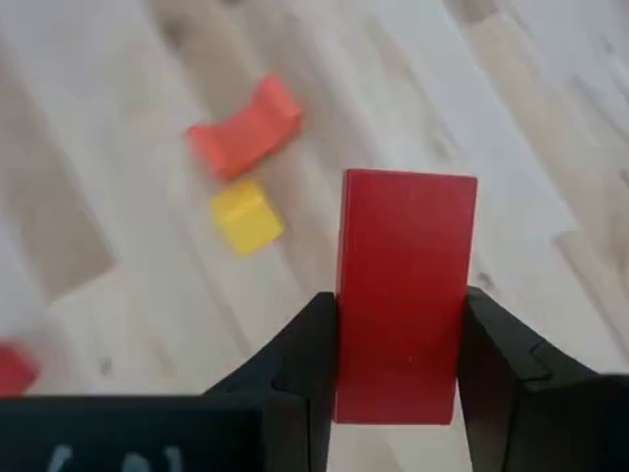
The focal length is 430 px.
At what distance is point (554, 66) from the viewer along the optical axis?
275 mm

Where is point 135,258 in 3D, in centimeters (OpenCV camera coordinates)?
(-10.5, 1.4, 25.7)

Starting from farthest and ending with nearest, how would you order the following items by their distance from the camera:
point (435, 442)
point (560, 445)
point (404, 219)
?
1. point (435, 442)
2. point (404, 219)
3. point (560, 445)

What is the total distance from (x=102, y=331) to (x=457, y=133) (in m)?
0.248

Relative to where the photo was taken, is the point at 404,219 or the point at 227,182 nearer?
the point at 404,219

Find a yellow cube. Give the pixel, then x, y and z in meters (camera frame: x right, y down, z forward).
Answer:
[244,215], at (-0.041, -0.012, 0.252)

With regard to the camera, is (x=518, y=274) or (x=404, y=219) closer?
(x=404, y=219)

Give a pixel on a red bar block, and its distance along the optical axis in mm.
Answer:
(404, 262), 92 mm

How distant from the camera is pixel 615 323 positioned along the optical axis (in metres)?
0.257

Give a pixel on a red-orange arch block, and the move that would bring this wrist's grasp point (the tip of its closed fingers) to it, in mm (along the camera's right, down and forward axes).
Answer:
(248, 127), offset (-56, -83, 147)

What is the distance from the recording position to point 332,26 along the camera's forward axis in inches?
10.84

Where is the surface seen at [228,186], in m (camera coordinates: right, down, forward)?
(-0.050, -0.029, 0.253)

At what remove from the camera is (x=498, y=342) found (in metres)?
0.073

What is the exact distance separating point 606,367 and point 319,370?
0.888 feet

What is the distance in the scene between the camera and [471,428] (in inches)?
2.76

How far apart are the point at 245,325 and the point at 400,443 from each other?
115 millimetres

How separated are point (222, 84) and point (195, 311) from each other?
14.1 cm

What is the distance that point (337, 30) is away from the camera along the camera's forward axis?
27.5 centimetres

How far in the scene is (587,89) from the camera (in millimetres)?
273

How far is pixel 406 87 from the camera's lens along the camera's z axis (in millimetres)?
272
